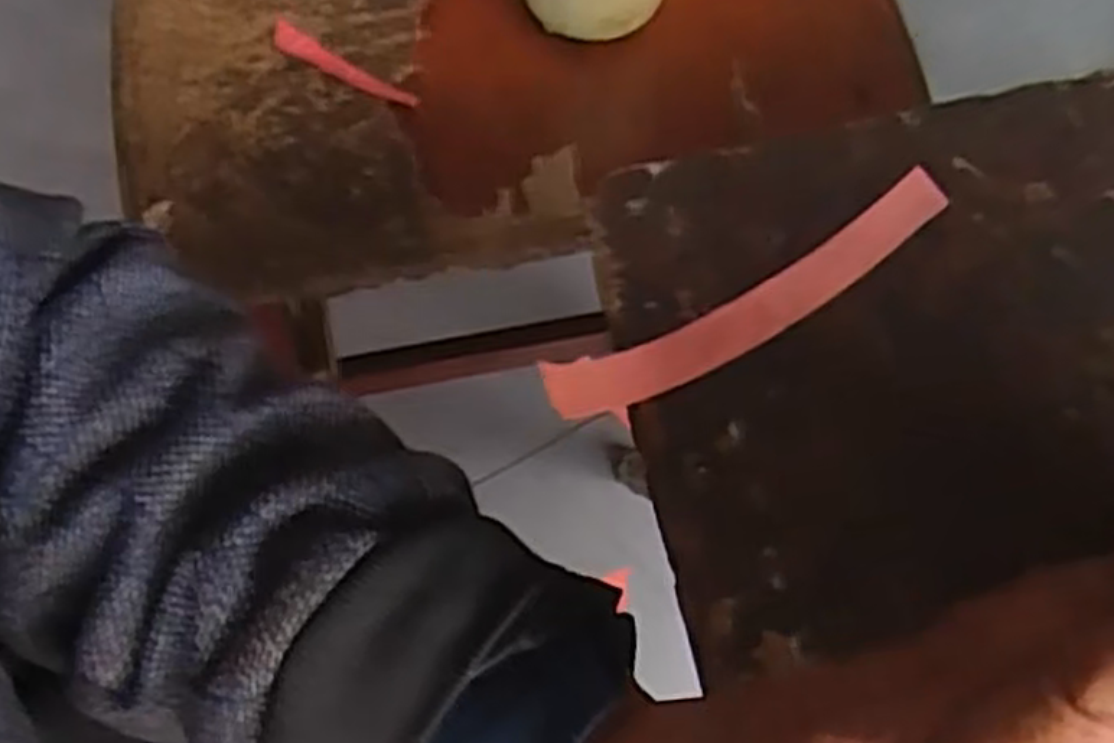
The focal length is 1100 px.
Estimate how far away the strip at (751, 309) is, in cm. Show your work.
Edge pixels: (552, 410), (948, 201)
Actual size ≈ 13.7 cm
Size in pixels = sqrt((948 - 552)^2 + (410 - 201)^2) = 448 px
Distance from the camera = focal length * actual size / size in pixels = 1100 * 13.7 / 448 = 33.6 cm
